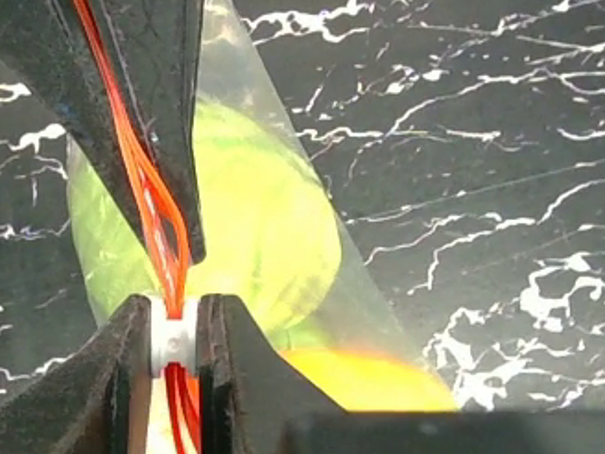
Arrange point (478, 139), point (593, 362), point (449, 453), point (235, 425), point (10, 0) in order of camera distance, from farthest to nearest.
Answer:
point (478, 139) → point (593, 362) → point (10, 0) → point (235, 425) → point (449, 453)

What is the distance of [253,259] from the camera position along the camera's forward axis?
0.251m

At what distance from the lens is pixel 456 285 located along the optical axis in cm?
37.6

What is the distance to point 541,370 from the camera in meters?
0.364

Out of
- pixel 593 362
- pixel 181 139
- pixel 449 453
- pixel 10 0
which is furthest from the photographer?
pixel 593 362

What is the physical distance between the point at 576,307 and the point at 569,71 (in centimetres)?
12.9

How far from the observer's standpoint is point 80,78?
124 millimetres

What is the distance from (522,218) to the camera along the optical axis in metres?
0.385

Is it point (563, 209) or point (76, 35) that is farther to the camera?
point (563, 209)

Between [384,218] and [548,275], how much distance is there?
0.085m

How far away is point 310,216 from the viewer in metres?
0.264

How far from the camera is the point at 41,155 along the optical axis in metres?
0.401

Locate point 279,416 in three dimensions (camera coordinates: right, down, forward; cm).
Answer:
(-0.3, 2.1, 8.3)

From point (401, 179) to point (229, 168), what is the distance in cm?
15.6

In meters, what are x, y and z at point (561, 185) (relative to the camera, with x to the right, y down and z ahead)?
(0.132, -0.021, 0.390)

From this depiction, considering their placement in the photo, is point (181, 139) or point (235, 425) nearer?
point (235, 425)

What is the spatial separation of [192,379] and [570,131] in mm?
316

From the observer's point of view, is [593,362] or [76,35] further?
[593,362]

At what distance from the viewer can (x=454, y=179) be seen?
15.43 inches

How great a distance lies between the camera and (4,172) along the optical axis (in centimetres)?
39.9

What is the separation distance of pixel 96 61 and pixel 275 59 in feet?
0.970

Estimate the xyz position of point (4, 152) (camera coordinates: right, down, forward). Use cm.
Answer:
(-17.2, -4.3, 40.2)

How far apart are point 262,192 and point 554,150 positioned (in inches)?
7.96
